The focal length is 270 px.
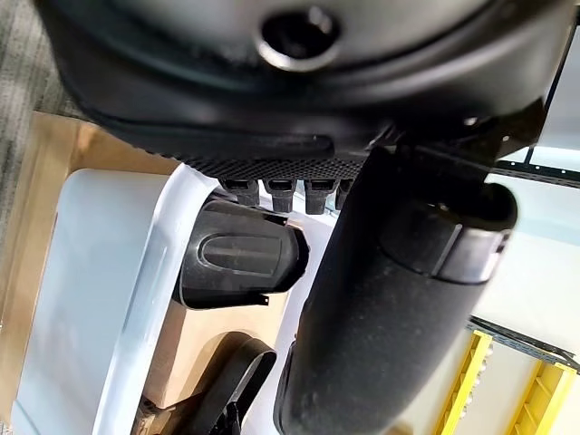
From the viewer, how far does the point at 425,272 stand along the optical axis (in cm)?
6.6

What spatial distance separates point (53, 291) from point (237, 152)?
0.45 metres

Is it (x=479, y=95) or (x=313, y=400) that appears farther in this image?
(x=313, y=400)

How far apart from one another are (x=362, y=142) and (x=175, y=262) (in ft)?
0.77

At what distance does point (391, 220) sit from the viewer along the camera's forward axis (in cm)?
6.7

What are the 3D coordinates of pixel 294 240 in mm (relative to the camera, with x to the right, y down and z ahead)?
(-17, 18, 495)

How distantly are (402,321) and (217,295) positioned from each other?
350 millimetres

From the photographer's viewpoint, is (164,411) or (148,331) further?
(164,411)

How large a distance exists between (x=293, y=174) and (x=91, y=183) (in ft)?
1.28

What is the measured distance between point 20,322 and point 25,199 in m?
0.20

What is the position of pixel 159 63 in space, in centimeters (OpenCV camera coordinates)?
(-2.5, -2.9, 4.7)

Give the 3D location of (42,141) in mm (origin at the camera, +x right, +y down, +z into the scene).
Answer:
(-427, -146, 439)

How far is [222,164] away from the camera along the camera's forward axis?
8.8 centimetres

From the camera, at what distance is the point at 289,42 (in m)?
0.05

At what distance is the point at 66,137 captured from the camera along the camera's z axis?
15.74 inches

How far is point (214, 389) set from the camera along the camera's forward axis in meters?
0.41

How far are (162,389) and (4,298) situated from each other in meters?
0.35

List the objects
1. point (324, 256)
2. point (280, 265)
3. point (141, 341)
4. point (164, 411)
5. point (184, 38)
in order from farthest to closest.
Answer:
1. point (280, 265)
2. point (164, 411)
3. point (141, 341)
4. point (324, 256)
5. point (184, 38)

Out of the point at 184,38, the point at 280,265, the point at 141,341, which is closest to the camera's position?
the point at 184,38

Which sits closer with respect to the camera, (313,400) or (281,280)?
(313,400)

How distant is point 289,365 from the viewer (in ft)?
0.35

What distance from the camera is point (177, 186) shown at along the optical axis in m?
0.25

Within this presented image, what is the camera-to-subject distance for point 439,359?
0.262ft
